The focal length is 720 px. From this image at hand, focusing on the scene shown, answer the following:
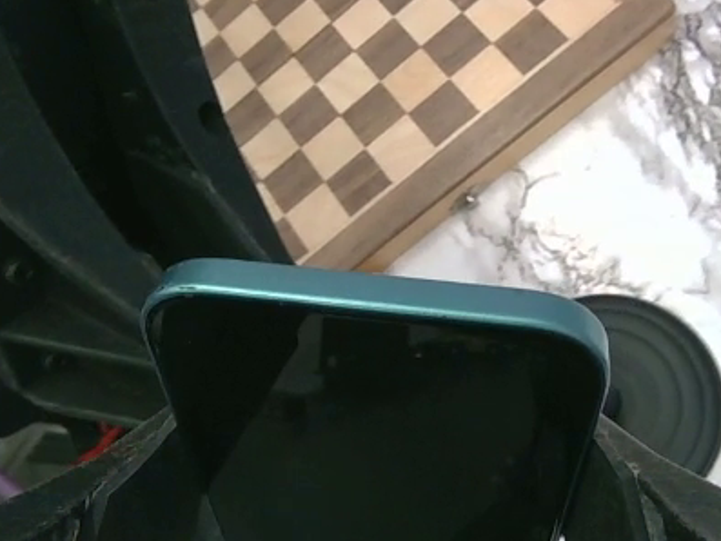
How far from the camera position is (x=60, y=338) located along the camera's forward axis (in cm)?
17.5

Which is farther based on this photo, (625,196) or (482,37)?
(482,37)

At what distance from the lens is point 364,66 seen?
0.437 metres

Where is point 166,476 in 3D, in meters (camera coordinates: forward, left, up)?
(0.121, 0.033, -0.035)

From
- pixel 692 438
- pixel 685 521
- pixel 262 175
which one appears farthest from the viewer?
pixel 262 175

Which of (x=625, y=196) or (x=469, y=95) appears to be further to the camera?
(x=469, y=95)

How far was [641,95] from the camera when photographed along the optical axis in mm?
387

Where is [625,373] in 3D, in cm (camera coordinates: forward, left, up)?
(33.1, -12.7, -4.9)

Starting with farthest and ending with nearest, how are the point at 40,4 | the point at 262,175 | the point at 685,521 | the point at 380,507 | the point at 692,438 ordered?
the point at 262,175 → the point at 692,438 → the point at 40,4 → the point at 380,507 → the point at 685,521

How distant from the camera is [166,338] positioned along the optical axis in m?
0.109

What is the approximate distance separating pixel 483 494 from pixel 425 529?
0.017 m

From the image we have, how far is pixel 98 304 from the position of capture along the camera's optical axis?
17.1 cm

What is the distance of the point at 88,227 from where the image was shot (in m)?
0.155

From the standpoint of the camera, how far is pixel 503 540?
13.1cm

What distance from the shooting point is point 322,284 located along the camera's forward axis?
0.338ft

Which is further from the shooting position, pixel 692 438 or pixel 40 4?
pixel 692 438

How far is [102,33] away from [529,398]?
0.418ft

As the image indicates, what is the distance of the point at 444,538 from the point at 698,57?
34.1 centimetres

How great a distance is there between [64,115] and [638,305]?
0.880 ft

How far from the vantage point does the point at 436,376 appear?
0.107 meters

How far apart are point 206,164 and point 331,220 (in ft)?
0.775

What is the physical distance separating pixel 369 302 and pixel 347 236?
30.5cm

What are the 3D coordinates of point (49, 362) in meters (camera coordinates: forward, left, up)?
(0.190, 0.081, -0.024)
